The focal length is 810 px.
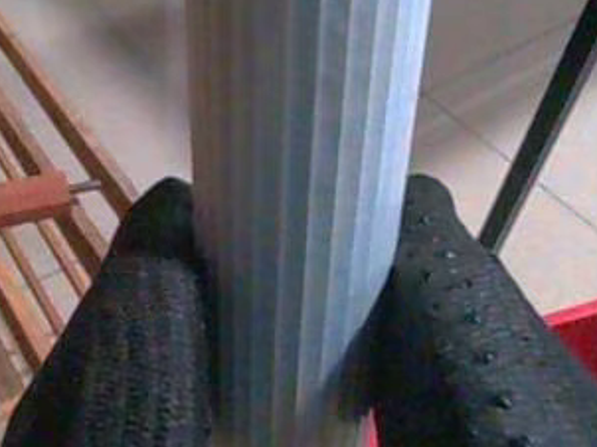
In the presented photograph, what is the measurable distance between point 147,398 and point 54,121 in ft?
1.385

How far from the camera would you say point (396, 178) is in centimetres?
7.6

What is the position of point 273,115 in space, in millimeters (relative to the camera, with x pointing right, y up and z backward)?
(-2, 9, -68)

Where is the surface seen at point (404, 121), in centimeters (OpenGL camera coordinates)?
(0.9, 0.9, -7.3)

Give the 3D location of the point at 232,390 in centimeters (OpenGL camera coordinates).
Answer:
(-0.7, -1.8, -8.7)

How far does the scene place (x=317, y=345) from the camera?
0.082 m

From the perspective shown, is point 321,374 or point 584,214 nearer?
point 321,374

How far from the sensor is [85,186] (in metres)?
0.421

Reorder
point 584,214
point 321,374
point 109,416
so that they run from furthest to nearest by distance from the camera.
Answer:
1. point 584,214
2. point 321,374
3. point 109,416

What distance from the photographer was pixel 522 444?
0.060 m

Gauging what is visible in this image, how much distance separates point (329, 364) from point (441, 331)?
0.016 m

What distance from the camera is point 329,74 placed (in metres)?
0.066

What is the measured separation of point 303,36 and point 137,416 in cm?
3.2

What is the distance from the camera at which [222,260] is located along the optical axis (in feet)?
0.256

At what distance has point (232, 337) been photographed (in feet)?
0.272

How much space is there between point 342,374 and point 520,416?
27mm

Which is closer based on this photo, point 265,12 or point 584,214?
point 265,12

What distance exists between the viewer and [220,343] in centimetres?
8.4

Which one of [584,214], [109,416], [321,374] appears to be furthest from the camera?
[584,214]

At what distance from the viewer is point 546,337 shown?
0.071 metres

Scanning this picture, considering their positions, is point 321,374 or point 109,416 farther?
point 321,374
